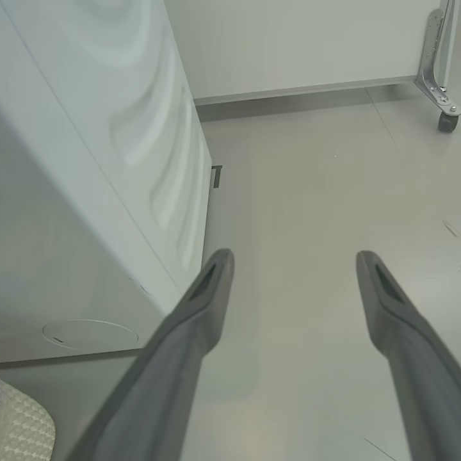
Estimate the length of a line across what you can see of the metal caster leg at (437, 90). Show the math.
True size ~ 27.2 cm
Edge pixels: (427, 26), (444, 132)
Apparent size = sqrt((444 - 427)**2 + (132 - 26)**2) = 107 px
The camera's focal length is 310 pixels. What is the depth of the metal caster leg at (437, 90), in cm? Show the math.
Distance = focal length * true size / apparent size = 310 * 27.2 / 107 = 78.8 cm
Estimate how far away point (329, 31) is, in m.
0.758
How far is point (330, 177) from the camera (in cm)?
72.5
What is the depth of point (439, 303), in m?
0.490
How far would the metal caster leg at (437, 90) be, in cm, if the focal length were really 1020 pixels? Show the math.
Distance = focal length * true size / apparent size = 1020 * 27.2 / 107 = 259.3 cm
